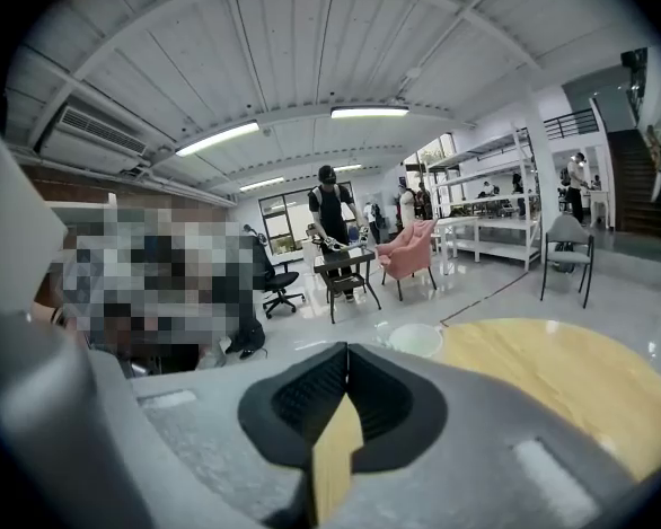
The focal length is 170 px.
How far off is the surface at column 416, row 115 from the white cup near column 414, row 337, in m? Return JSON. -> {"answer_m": 3.704}
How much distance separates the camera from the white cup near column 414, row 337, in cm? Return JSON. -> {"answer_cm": 24.0}
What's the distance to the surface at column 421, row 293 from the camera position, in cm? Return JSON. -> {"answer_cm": 194.8}
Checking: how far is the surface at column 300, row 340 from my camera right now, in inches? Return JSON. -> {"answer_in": 66.4}
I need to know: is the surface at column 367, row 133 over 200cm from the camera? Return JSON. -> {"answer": true}
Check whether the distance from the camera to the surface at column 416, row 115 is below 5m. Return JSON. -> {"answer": true}
